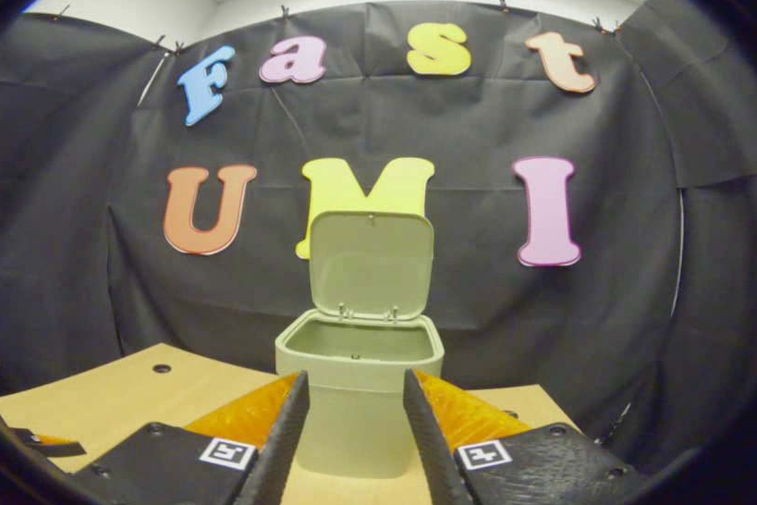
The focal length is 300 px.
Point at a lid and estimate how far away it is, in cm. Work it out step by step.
Location: (368, 245)
Edges: (310, 262), (431, 268)
Apparent span = √((431 − 310)² + (268 − 262)²) = 121 px
True span ≈ 19.9 cm
Depth = focal length × true span / apparent span = 300 × 19.9 / 121 = 49.3 cm
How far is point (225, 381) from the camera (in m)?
0.65
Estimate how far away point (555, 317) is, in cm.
61.3
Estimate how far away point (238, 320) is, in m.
0.76
